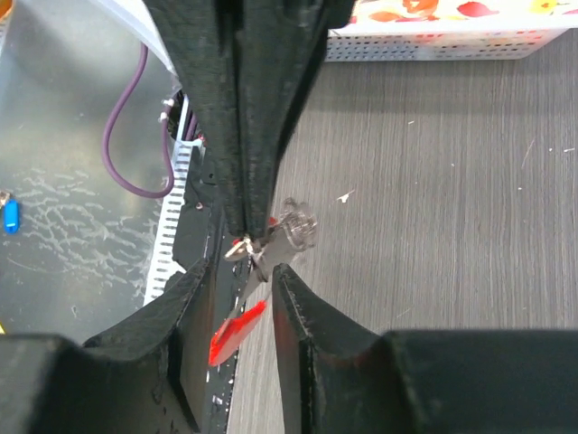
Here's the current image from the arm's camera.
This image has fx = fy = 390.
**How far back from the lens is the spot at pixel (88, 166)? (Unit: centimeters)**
52.1 cm

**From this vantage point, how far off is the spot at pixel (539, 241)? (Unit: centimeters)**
43.9 cm

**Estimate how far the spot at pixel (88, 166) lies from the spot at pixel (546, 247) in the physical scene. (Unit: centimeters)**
56.7 cm

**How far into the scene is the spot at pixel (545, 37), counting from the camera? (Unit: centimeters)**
42.4 cm

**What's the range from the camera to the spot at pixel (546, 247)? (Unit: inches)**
17.2 in

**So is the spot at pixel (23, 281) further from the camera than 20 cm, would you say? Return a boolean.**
True

